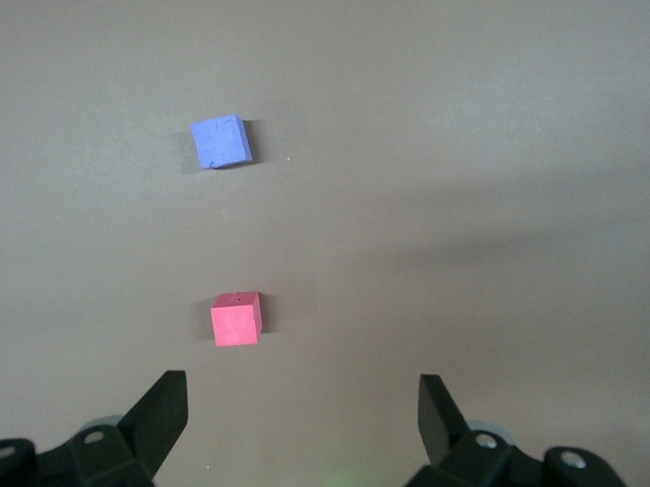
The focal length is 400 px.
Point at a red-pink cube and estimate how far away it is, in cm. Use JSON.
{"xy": [236, 311], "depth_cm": 55.6}
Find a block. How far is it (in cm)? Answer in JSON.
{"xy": [219, 137], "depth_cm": 50.8}
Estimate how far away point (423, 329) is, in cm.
63.5
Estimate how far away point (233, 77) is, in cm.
54.8
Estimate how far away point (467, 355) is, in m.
0.647
